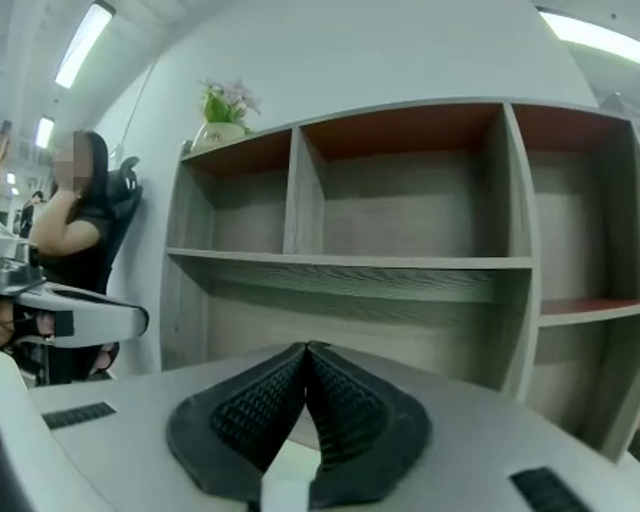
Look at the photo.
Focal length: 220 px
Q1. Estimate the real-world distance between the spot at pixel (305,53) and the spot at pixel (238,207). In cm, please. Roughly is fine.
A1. ~49 cm

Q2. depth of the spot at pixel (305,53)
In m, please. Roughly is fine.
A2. ~0.47 m

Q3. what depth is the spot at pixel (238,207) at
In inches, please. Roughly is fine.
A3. ~20 in

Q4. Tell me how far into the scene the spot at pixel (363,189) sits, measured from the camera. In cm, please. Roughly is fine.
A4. ~40 cm

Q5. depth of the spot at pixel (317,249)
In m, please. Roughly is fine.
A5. ~0.39 m

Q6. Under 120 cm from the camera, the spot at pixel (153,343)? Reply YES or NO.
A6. YES

